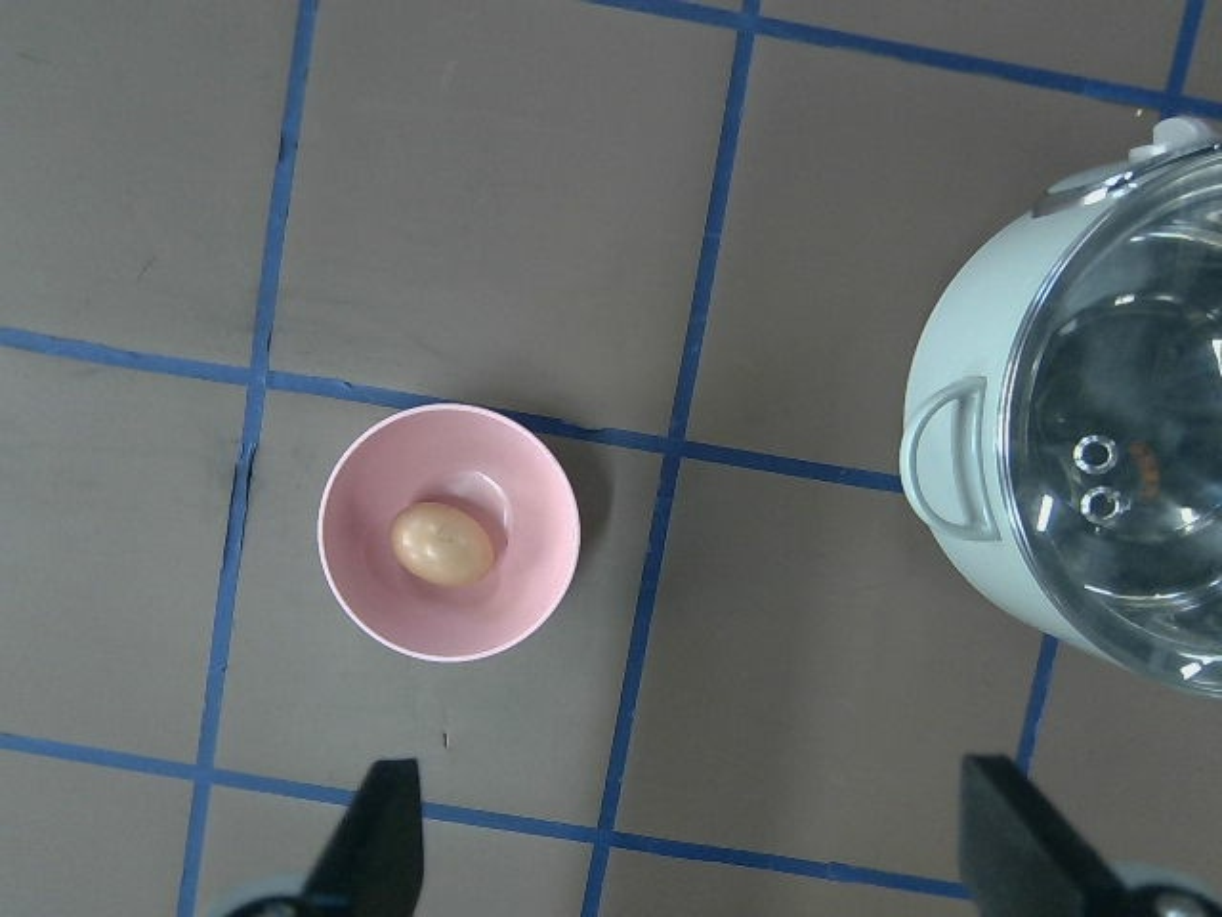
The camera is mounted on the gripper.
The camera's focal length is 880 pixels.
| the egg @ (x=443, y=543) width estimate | 4 cm. |
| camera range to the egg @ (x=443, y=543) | 48 cm. |
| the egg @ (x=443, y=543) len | 6 cm. |
